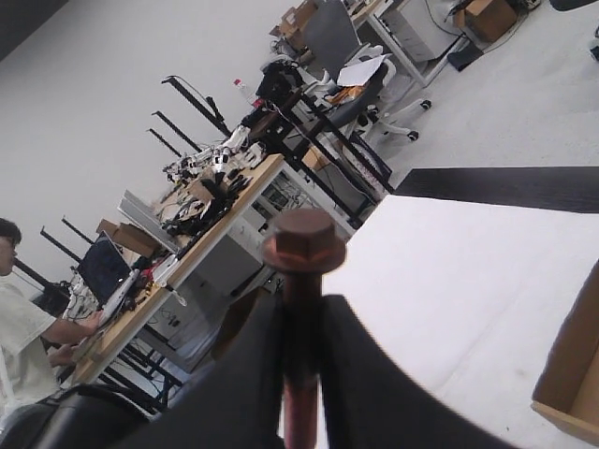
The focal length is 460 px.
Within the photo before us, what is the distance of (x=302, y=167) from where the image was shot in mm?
2210

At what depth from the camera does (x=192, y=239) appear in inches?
76.87

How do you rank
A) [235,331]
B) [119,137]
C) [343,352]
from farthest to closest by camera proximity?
[119,137] > [235,331] > [343,352]

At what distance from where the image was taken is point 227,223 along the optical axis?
189.6 centimetres

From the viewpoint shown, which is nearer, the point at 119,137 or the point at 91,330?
the point at 91,330

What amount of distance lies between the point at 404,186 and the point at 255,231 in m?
2.799

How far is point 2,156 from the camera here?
455.0cm

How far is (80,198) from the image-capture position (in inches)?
186.08

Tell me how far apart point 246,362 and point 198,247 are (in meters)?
1.822

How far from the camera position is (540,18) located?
115.03 inches

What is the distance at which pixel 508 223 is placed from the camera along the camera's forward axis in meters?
0.580

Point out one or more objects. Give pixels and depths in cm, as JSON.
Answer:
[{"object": "box", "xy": [572, 374], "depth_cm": 38.0}, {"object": "copper-coloured bolt", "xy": [300, 246], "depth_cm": 9.7}]

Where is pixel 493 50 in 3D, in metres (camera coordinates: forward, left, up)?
(3.104, -1.294, 1.026)

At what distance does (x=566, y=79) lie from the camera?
2.185 meters

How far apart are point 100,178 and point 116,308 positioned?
10.143 feet

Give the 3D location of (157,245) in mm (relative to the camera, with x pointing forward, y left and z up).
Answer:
(2255, 703, -206)

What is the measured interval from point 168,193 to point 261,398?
501.8 cm

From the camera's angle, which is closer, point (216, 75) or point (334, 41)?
point (334, 41)
